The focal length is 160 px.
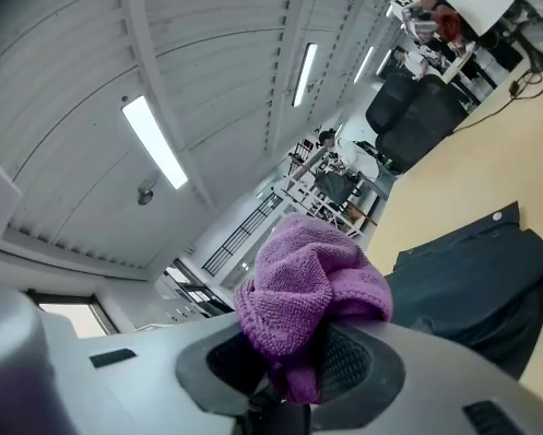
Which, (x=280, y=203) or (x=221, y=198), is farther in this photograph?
(x=280, y=203)

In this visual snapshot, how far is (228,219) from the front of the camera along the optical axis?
4.406 meters

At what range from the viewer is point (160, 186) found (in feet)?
7.480

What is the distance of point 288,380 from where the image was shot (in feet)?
0.240

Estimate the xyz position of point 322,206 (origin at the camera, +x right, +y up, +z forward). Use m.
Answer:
(1.110, 0.261, 3.478)

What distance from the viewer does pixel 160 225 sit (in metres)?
2.751

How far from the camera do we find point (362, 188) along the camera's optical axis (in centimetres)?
383.4

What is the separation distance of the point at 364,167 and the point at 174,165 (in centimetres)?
220.5

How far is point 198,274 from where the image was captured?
4378 millimetres

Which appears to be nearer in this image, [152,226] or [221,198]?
[152,226]

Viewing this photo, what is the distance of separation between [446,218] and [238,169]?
3563mm

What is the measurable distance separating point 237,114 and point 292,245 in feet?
9.584

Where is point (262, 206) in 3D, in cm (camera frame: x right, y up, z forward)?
(-23.4, 30.4, 438.5)

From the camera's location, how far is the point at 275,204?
4.347 metres

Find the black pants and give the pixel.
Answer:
[483, 283]

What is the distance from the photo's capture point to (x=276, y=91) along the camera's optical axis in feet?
8.371

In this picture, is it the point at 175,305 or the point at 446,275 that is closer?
the point at 446,275
